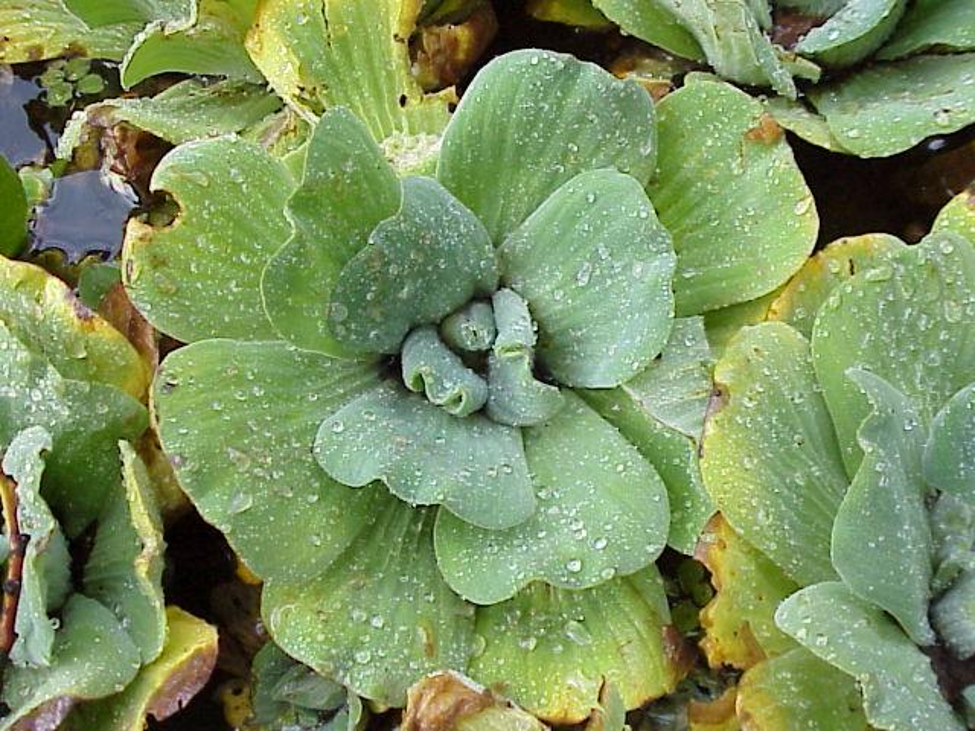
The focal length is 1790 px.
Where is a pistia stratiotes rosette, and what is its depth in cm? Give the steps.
Position in the image: (465, 373)
Opposite edges: (282, 648), (690, 87)
Apparent size = √((690 − 282)² + (648 − 87)²) = 694 px
Actual size ≈ 19.1 cm
Distance = focal length × actual size / apparent size = 1790 × 19.1 / 694 = 49.3 cm
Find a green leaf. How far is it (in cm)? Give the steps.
Position in the image: (887, 512)
Opposite edges: (881, 378), (917, 643)
Apparent size = √((917 − 881)² + (643 − 378)²) = 267 px
Actual size ≈ 6.7 cm
Distance = focal length × actual size / apparent size = 1790 × 6.7 / 267 = 44.9 cm
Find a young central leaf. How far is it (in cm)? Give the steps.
Position in the image: (413, 270)
Opposite edges: (343, 340), (469, 212)
Apparent size = √((469 − 343)² + (340 − 212)²) = 180 px
Actual size ≈ 4.9 cm
Distance = focal length × actual size / apparent size = 1790 × 4.9 / 180 = 48.7 cm
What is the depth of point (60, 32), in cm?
61.7
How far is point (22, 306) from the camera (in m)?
0.514
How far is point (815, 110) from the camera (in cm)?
56.8
